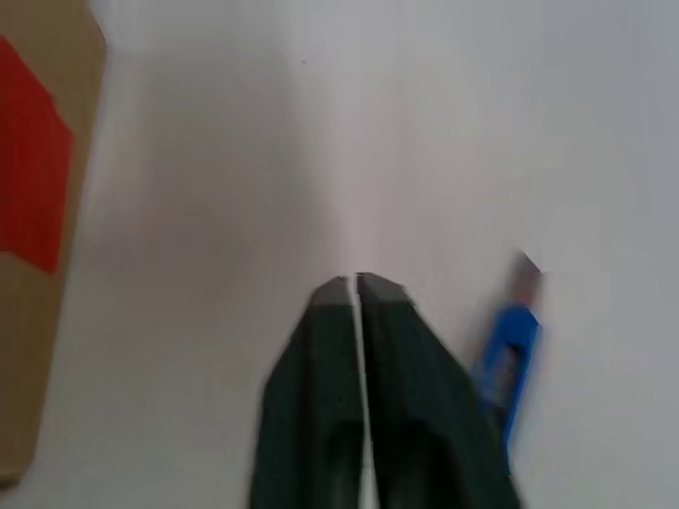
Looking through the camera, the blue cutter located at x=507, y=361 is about 12.6 centimetres away.
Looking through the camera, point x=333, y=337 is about 7.0 centimetres away.
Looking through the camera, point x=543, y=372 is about 12.5 centimetres away.
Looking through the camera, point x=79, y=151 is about 14.1 centimetres away.
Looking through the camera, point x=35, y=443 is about 11.6 centimetres away.
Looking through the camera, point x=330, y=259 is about 13.8 centimetres away.
